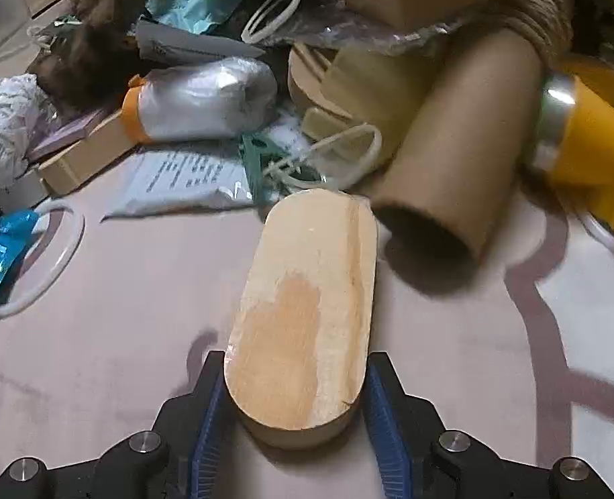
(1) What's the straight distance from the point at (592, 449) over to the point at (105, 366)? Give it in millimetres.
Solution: Approx. 168mm.
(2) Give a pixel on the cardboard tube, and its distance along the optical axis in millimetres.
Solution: (456, 159), 127mm
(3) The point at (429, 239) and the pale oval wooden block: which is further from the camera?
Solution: The point at (429, 239).
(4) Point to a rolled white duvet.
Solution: I'd need a view that shows the rolled white duvet, and this one doesn't.
